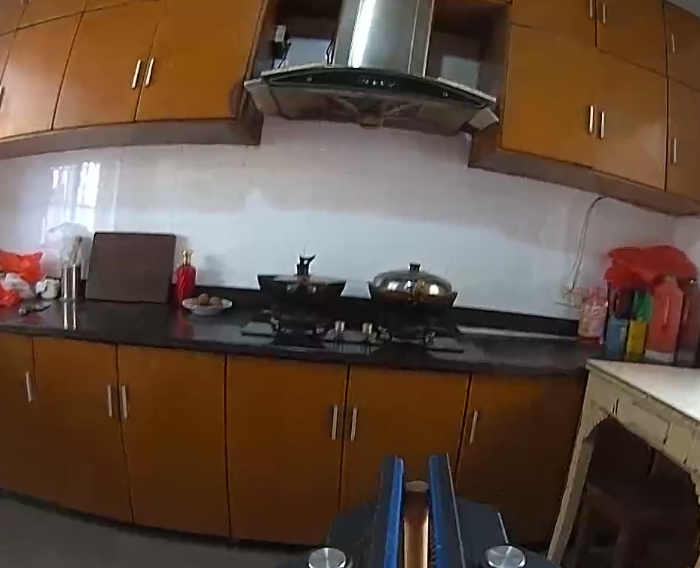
<question>Say the depth of point [238, 306].
a: 1.02m
b: 1.86m
c: 3.38m</question>
<answer>b</answer>
<question>Say the depth of the table run brown kitchen cabinets located at [267, 442].
a: 1.37m
b: 0.80m</question>
<answer>a</answer>
<question>Say the depth of point [573, 508].
a: 4.20m
b: 1.91m
c: 2.84m
d: 1.29m</question>
<answer>d</answer>
<question>Say the depth of point [373, 224].
a: 0.92m
b: 0.44m
c: 1.89m
d: 3.90m</question>
<answer>c</answer>
<question>Say the depth of point [542, 125].
a: 1.50m
b: 0.70m</question>
<answer>a</answer>
